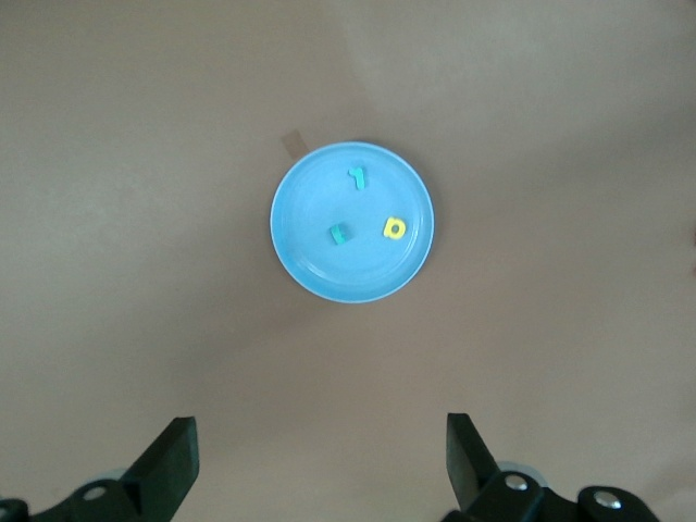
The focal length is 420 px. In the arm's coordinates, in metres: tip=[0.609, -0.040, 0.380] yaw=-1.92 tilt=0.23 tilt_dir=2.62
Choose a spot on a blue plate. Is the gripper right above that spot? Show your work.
Blue plate: at (351, 211)
Where the gripper would land: (354, 220)
Offset right in the image ≈ -0.003 m
Offset up in the image ≈ 0.011 m
Image right, in the arm's axes = (cos(yaw), sin(yaw)) = (cos(-1.92), sin(-1.92)) = (-0.342, -0.940)
Image up, in the arm's axes = (-sin(yaw), cos(yaw)) = (0.940, -0.342)
Move = offset right · image right + offset up · image up = -0.003 · (-0.342, -0.940) + 0.011 · (0.940, -0.342) = (0.011, -0.001) m
Target = tip + move = (0.609, -0.040) + (0.011, -0.001) = (0.620, -0.041) m
Length of the move = √(0.011² + (-0.001)²) = 0.011 m
Lined up (within 0.02 m)? 0.011 < 0.02, so yes
